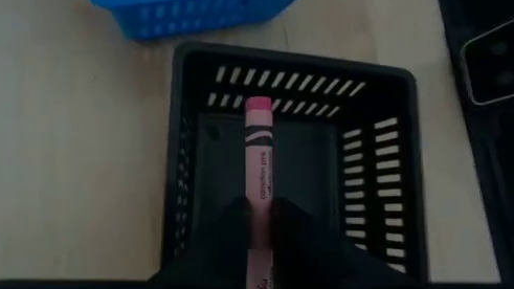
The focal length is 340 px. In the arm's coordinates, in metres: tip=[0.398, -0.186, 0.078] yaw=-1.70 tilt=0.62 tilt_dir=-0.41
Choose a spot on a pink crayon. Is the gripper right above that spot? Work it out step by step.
Pink crayon: at (259, 174)
Where the gripper would land: (222, 225)
Gap right in the picture ~ -0.003 m
Gap up in the picture ~ 0.012 m
Picture right, in the arm's axes = (cos(yaw), sin(yaw)) = (cos(-1.70), sin(-1.70)) = (-0.129, -0.992)
Picture up, in the arm's axes = (-sin(yaw), cos(yaw)) = (0.992, -0.129)
Move = gap right * picture right + gap up * picture up = -0.003 * (-0.129, -0.992) + 0.012 * (0.992, -0.129) = (0.012, 0.001) m
Goal = tip + move = (0.398, -0.186) + (0.012, 0.001) = (0.410, -0.185) m
Length of the move = sqrt(0.012**2 + 0.001**2) = 0.012 m
Lined up (within 0.02 m)? 0.012 < 0.02, so yes
